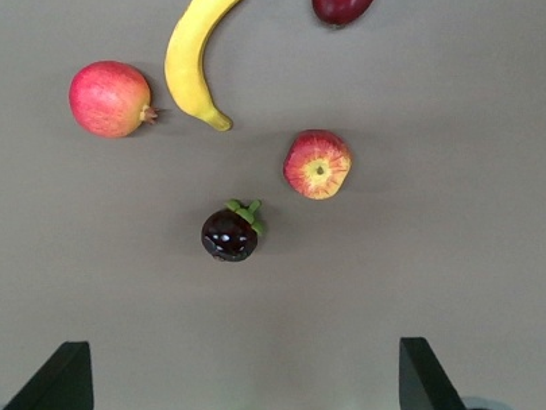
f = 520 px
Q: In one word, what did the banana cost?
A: Unknown
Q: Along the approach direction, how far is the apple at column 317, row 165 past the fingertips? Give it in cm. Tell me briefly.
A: The apple at column 317, row 165: 35.8 centimeters.
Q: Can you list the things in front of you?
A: I see a banana, a pomegranate, a red and yellow apple, a dark round fruit with green leaves, a dark red fruit at the top edge, and two dark gripper fingers on a grey surface.
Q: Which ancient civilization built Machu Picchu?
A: The Inca
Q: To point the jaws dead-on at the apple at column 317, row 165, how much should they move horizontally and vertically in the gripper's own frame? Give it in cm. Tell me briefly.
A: About 4.5 centimeters to the right and 2.0 centimeters up.
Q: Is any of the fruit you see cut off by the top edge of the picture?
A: Yes, some is.
